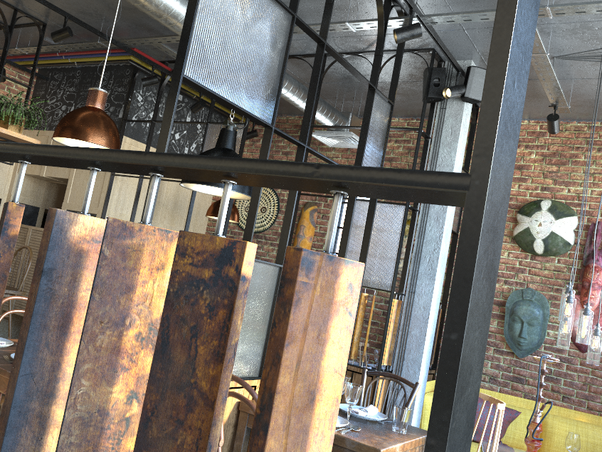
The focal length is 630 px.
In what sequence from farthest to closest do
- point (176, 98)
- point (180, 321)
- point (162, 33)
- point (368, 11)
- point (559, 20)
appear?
point (162, 33)
point (368, 11)
point (559, 20)
point (176, 98)
point (180, 321)

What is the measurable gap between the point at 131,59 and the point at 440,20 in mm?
3266

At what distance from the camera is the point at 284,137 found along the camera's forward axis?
328 centimetres

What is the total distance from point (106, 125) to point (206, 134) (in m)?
2.71

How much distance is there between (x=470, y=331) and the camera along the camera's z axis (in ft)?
1.11

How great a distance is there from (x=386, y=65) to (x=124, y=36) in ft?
8.12

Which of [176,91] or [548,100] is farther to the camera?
[548,100]

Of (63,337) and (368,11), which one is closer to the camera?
(63,337)

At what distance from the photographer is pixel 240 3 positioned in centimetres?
279

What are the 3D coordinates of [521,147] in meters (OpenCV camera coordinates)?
(2.11, -0.76, 6.26)

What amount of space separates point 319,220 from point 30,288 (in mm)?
6696

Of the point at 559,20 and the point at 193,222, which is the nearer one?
the point at 559,20

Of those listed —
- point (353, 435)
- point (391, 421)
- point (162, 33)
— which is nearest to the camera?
point (353, 435)

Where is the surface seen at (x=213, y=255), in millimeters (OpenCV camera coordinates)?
(-62, 21, 438)

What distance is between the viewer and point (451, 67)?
5111 mm

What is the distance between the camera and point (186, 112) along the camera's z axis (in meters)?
7.35

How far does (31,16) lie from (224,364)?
6.12 metres

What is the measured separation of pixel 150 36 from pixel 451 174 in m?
5.41

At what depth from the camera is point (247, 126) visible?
570cm

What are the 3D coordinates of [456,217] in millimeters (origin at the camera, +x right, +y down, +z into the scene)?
(1427, -83, 5976)

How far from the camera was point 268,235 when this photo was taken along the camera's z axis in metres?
7.47

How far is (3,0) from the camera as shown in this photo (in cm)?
535

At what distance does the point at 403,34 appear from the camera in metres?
3.90
